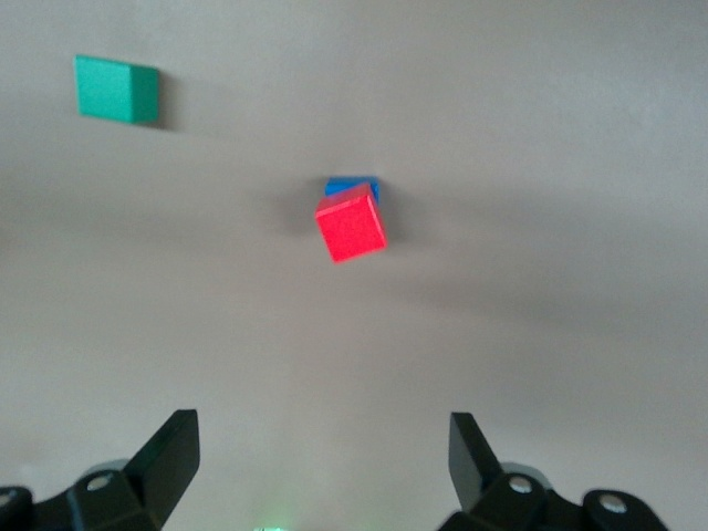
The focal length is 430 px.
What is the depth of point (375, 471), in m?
0.582
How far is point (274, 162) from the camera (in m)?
0.432
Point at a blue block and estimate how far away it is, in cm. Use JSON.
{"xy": [337, 186], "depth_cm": 40.3}
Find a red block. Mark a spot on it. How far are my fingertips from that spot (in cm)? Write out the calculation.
Where the fingertips would meet: pixel (328, 423), depth ≈ 16.4 cm
Red block: pixel (350, 224), depth ≈ 36.0 cm
Ahead = object depth − fingertip depth = 36.0 − 16.4 = 19.6 cm
Right of the fingertips ≈ 0.5 cm
Down from the fingertips ≈ -9.6 cm
Total distance = √(ahead² + right² + down²) = √(19.6² + 0.5² + (-9.6)²) = 21.8 cm
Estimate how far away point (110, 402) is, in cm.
55.0
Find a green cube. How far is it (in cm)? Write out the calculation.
Position in the image: (116, 90)
Edges: (111, 120), (121, 62)
Apparent span = √((121 − 111)² + (120 − 62)²) = 59 px
Real span ≈ 4.9 cm
Depth = focal length × real span ÷ apparent span = 430 × 4.9 ÷ 59 = 35.7 cm
